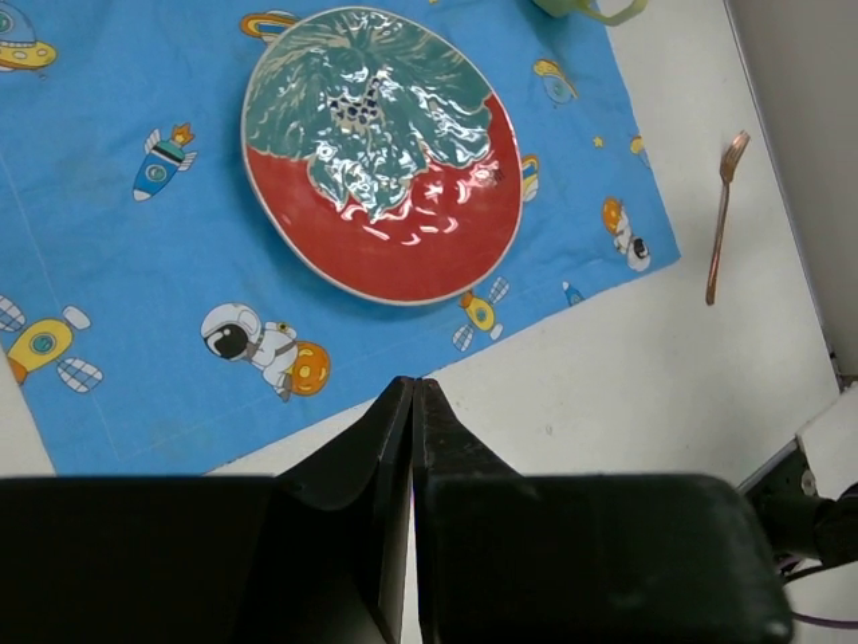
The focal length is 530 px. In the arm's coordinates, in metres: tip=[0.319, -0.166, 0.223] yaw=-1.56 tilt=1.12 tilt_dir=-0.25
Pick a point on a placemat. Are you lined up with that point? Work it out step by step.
Placemat: at (136, 269)
Going straight down, the gripper lands at: (268, 405)
Offset right in the image ≈ -0.080 m
Offset up in the image ≈ 0.078 m
Image right, in the arm's axes = (cos(yaw), sin(yaw)) = (cos(-1.56), sin(-1.56)) = (0.011, -1.000)
Image up, in the arm's axes = (-sin(yaw), cos(yaw)) = (1.000, 0.011)
Move = offset right × image right + offset up × image up = -0.080 × (0.011, -1.000) + 0.078 × (1.000, 0.011) = (0.077, 0.081) m
Goal = tip + move = (0.319, -0.166) + (0.077, 0.081) = (0.396, -0.085) m
Distance to move = √(0.077² + 0.081²) = 0.112 m
Lined up (within 0.02 m)? 0.112 ≥ 0.02, so no
